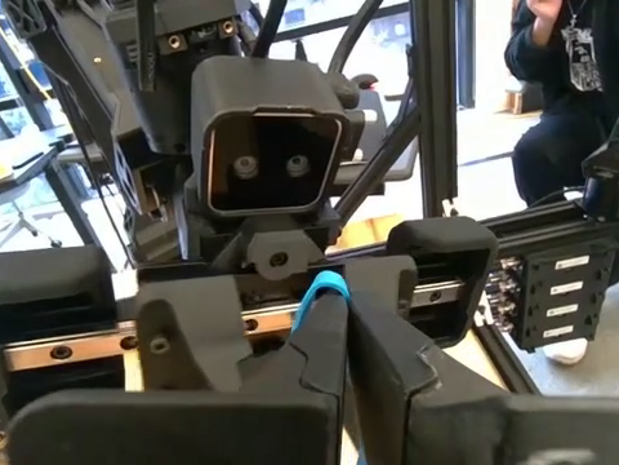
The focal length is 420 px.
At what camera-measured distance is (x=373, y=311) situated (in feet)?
0.295

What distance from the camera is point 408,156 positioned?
720 mm

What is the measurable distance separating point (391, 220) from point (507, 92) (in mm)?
3024

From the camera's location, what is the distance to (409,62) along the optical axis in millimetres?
431

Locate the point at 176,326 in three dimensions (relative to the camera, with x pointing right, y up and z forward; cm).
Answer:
(-3.8, -2.7, 11.9)

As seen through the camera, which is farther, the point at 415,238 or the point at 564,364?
the point at 564,364

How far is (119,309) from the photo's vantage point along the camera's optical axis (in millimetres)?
142

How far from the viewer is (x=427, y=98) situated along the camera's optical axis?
0.438 meters

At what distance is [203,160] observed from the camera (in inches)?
5.39

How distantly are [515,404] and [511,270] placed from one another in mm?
629

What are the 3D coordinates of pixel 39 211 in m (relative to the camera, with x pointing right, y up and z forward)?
(-1.968, 0.154, 2.991)

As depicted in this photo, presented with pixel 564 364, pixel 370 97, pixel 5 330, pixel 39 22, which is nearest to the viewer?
pixel 5 330

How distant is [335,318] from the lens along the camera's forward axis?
8.6 centimetres

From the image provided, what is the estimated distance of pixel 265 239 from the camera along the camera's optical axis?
5.95 inches

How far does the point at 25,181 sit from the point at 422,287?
1.861m

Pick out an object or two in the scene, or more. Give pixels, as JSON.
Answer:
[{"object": "person", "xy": [586, 78]}]

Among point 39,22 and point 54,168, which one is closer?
point 39,22

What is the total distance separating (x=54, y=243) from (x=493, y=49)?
3.368 m
